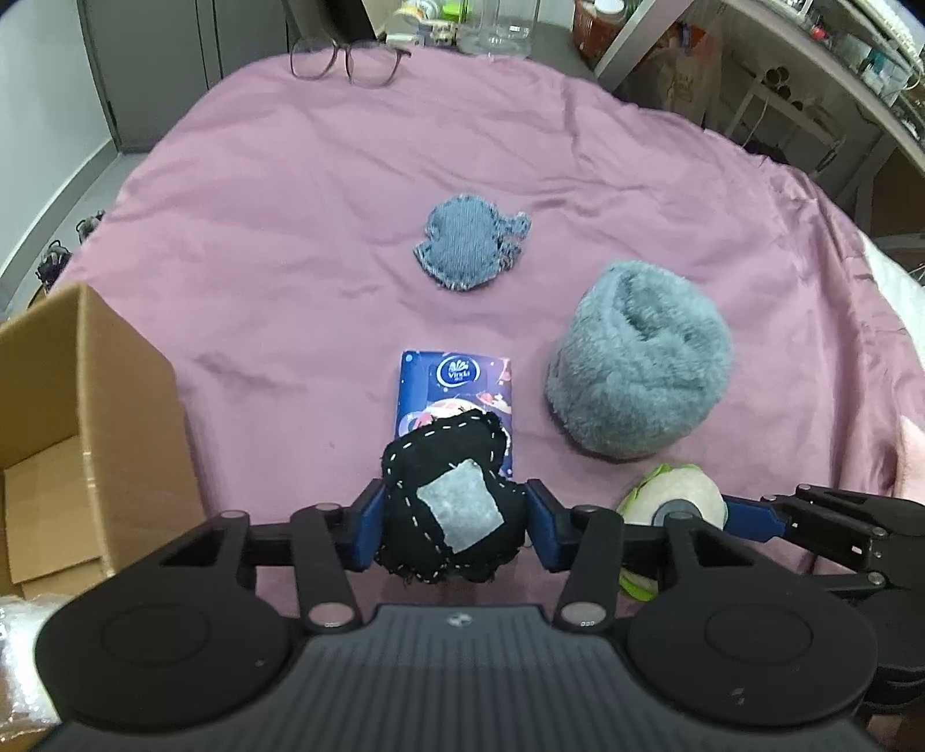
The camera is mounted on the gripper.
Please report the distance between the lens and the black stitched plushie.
0.124 metres
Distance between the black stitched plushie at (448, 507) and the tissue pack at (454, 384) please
0.074 metres
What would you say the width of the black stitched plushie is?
0.042 metres
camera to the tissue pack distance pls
0.189 metres
